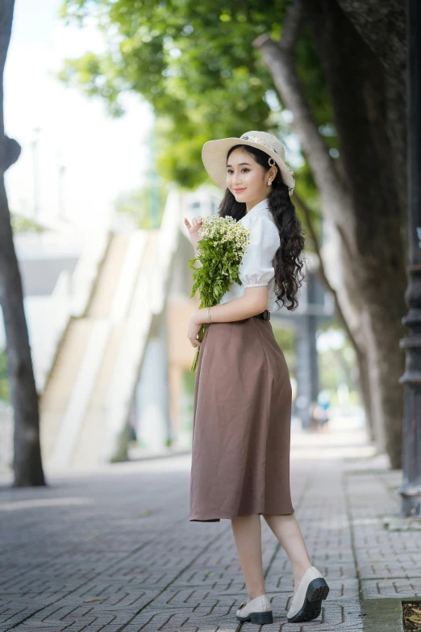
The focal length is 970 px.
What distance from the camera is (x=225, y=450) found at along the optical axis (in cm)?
411

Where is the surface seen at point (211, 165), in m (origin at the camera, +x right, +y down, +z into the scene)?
(0.01, -0.72, 4.61)

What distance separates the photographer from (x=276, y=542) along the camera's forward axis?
23.5ft

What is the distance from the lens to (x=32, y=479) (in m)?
13.4

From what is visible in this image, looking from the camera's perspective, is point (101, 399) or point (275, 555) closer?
point (275, 555)

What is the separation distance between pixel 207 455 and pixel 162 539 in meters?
3.65

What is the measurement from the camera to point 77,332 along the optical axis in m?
23.5

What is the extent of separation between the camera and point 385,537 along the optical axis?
6.81 metres

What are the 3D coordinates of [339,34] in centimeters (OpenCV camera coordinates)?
(157, -343, 1180)

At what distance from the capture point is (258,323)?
4.30 meters

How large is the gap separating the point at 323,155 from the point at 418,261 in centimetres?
537

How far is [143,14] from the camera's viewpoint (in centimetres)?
1416

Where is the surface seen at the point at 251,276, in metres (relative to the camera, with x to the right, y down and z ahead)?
(0.18, -0.17, 4.18)

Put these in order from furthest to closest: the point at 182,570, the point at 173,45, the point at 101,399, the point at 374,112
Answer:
the point at 101,399, the point at 173,45, the point at 374,112, the point at 182,570

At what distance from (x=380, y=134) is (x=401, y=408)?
3.60 m

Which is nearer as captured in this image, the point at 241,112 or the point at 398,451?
the point at 398,451

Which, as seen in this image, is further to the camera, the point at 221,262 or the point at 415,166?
the point at 415,166

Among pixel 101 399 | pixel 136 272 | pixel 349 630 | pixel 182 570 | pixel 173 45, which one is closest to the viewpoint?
pixel 349 630

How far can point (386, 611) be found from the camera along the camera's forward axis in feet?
14.2

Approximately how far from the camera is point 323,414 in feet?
154

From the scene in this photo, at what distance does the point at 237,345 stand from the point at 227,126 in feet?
50.8

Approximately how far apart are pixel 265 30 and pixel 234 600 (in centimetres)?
1172

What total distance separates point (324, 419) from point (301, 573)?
4318cm
